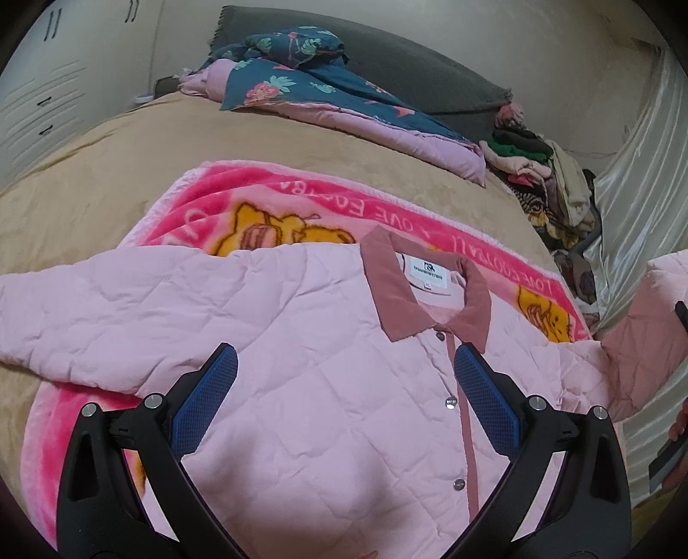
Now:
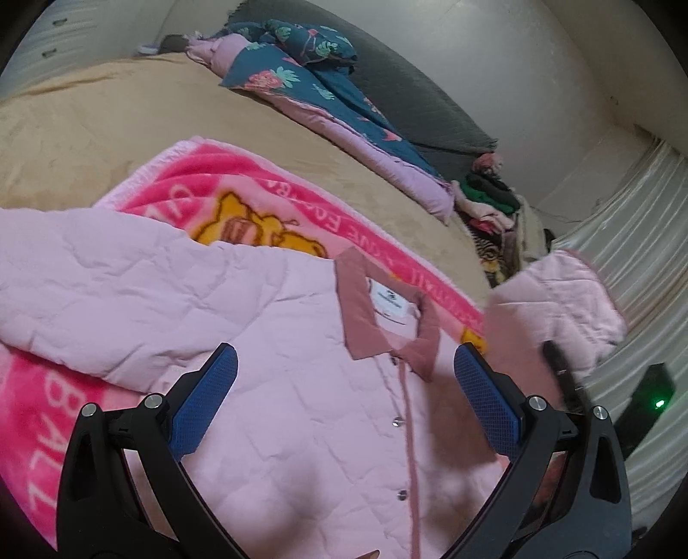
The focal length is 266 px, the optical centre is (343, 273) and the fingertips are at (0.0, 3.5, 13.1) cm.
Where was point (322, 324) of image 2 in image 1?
[352, 309]
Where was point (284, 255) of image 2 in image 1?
[303, 249]
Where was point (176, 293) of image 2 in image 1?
[194, 306]
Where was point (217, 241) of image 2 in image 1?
[235, 250]
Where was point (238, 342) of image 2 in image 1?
[260, 342]
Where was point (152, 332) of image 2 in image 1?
[172, 345]
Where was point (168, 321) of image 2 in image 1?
[188, 333]
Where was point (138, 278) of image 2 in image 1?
[158, 300]
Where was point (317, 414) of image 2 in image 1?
[353, 405]
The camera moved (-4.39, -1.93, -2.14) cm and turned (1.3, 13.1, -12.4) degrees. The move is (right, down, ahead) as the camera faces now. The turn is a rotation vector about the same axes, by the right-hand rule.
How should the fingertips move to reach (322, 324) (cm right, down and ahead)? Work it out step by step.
In image 1: (352, 309)
Lens distortion: small
With the camera's turn undone = (352, 309) rotated by (-1.3, -13.1, 12.4) degrees = (282, 310)
Disparity in x = 282 - 322 = -40 px
Pixels from centre = 282 - 343 = -61 px
Depth = (focal length × move right - pixels from centre × move ahead) / disparity = (266 × (-4.39) - (-61) × (-2.14)) / (-40) = (-1167.74 - 130.54) / (-40) = -1298.28 / (-40) = 32.5 cm
Right of the camera = (x - centre x) × depth / focal length = (322 - 343) × 32.5 / 266 = -2.6 cm
Down from the camera = (y - centre y) × depth / focal length = (324 - 273) × 32.5 / 266 = 6.2 cm
From the fingertips = (right, down, depth) - fingertips = (-2.6, 6.2, 32.5) - (0.0, 3.5, 13.1) = (-2.6, 2.7, 19.4) cm
Between the fingers? no
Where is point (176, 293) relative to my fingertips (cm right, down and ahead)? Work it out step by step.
In image 1: (194, 306)
Lens distortion: large, but it has little effect on this depth
With the camera's turn undone = (194, 306) rotated by (-1.3, -13.1, 12.4) degrees = (95, 272)
Disparity in x = 95 - 176 = -81 px
Pixels from centre = 95 - 343 = -248 px
Depth = (focal length × move right - pixels from centre × move ahead) / disparity = (266 × (-4.39) - (-248) × (-2.14)) / (-81) = (-1167.74 - 530.72) / (-81) = -1698.46 / (-81) = 21.0 cm
Right of the camera ≈ -15.5 cm
Down from the camera ≈ 1.8 cm
From the fingertips = (right, down, depth) - fingertips = (-15.5, 1.8, 21.0) - (0.0, 3.5, 13.1) = (-15.5, -1.7, 7.9) cm
Between the fingers? no
